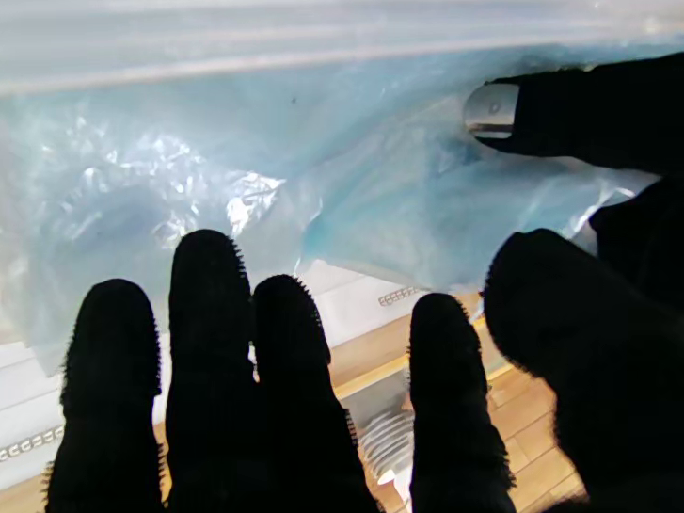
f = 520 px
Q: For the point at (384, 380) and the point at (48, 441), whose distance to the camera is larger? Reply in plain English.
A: My answer is the point at (384, 380).
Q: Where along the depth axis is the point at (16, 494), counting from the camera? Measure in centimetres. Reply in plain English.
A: 32.6 cm.
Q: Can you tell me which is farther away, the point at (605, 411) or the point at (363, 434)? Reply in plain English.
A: The point at (363, 434) sits farther back.
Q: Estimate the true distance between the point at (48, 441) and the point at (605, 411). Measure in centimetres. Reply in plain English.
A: Just about 38.2 cm.
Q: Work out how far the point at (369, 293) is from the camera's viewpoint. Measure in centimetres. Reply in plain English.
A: I'd say 48.8 cm.
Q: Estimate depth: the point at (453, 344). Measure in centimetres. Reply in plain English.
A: 12.0 cm, roughly.
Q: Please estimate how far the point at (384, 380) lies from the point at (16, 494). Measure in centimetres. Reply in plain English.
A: Close to 29.2 cm.
